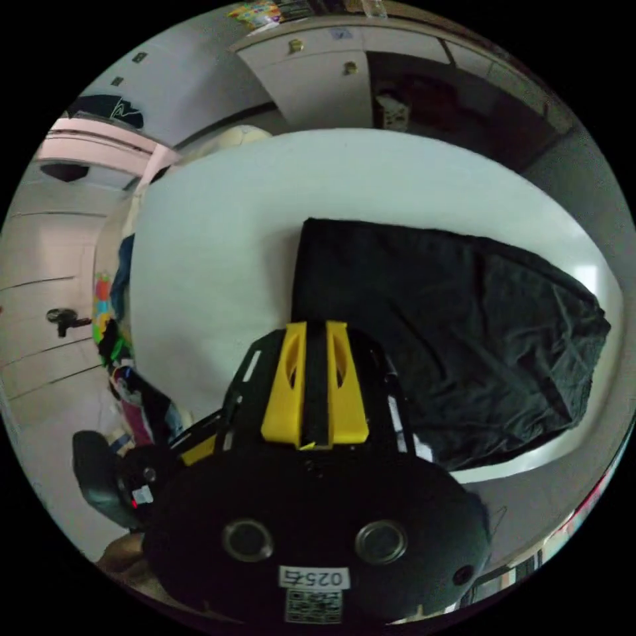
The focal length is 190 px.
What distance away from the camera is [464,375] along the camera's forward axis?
0.139 m

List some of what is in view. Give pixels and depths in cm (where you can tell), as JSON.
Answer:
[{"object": "white table", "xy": [218, 265]}, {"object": "black pants", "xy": [450, 331], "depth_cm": 13.9}]

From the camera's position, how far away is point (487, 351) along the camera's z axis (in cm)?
13.1

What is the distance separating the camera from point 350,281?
0.147 meters

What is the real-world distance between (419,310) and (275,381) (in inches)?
5.02

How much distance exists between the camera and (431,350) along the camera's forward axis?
14.6cm

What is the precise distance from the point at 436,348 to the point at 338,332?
9.8 cm

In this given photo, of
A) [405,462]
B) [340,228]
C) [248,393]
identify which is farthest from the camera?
[340,228]

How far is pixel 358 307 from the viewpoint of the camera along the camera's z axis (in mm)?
153

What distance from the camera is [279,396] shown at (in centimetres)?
7.1

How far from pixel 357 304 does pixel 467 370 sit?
120mm

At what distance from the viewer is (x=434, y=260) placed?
5.12 inches

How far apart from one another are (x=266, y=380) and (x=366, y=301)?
0.104 m

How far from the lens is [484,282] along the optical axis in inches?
4.81

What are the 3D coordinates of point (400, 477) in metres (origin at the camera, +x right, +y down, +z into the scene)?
(0.023, 0.043, 0.040)

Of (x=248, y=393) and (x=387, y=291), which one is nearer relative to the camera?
(x=248, y=393)

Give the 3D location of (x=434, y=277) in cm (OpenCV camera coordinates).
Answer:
(9.5, -3.9, 13.4)

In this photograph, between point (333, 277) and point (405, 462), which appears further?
point (333, 277)
